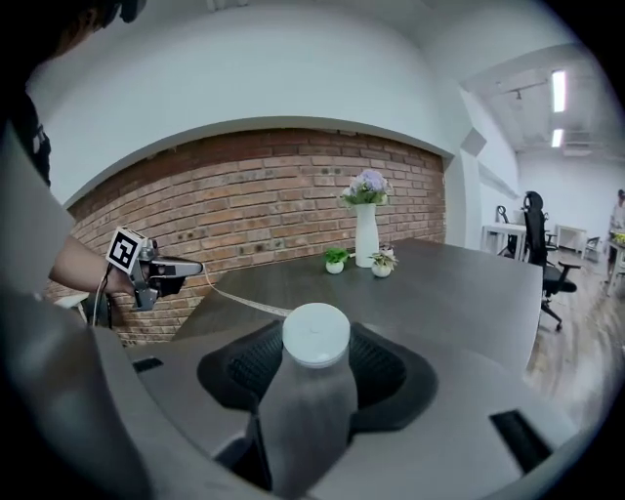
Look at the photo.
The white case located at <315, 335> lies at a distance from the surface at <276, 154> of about 788 mm.
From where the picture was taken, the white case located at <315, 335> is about 93 mm away.
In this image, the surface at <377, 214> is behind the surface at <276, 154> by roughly 197 mm.
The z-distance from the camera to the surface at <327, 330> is 94 mm.
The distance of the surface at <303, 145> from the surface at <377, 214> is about 569 mm.
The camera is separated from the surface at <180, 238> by 588 mm.
